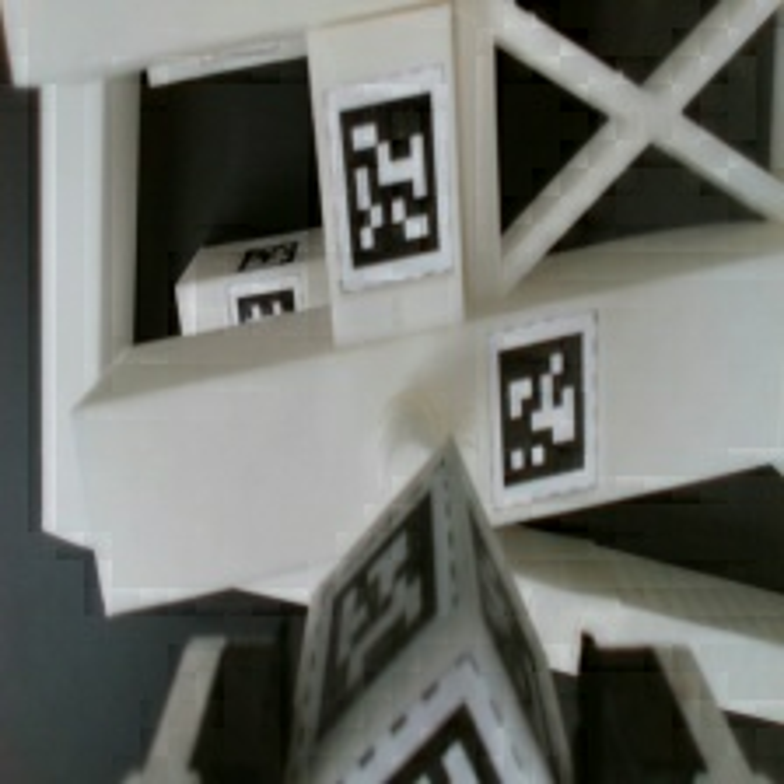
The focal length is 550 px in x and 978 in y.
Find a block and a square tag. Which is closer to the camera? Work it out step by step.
Block: pixel (236, 285), depth: about 18.4 cm
Square tag: pixel (544, 372), depth: about 12.6 cm
Compare the depths: 12.6 < 18.4
Answer: square tag
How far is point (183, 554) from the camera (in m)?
0.129
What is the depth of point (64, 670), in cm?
24.0
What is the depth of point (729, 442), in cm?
13.1
